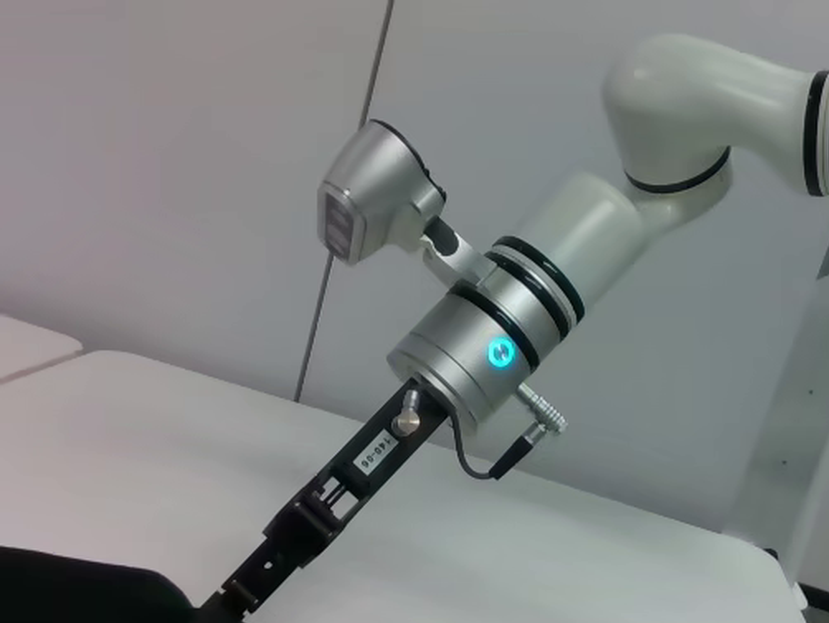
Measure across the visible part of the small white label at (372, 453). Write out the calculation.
Physical span ≈ 2.0 cm
Edge pixels: (359, 468), (391, 435)
Apparent span = √((391 - 359)² + (468 - 435)²) = 46 px
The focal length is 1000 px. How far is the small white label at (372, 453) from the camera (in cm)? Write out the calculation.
Depth = focal length · physical span / apparent span = 1000 · 2.0 / 46 = 43.5 cm
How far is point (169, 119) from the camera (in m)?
0.801
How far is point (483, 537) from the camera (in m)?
0.673
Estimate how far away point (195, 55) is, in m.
0.787
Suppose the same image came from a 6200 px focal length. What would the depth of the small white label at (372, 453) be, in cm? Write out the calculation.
Depth = focal length · physical span / apparent span = 6200 · 2.0 / 46 = 269.6 cm
